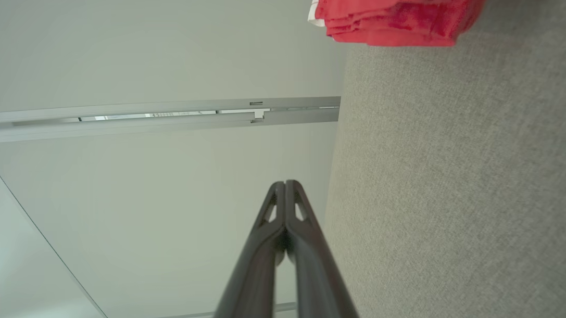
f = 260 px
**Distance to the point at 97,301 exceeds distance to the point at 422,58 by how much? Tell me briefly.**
by 59.6 centimeters

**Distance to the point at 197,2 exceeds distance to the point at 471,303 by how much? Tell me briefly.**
by 33.6 centimeters

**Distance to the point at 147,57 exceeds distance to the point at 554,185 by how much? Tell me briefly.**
by 37.6 centimeters

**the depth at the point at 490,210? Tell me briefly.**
It's about 13.7 centimeters away.

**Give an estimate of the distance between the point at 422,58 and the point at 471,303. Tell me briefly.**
It's about 16.4 centimeters.

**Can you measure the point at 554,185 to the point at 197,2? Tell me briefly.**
56.2 centimeters

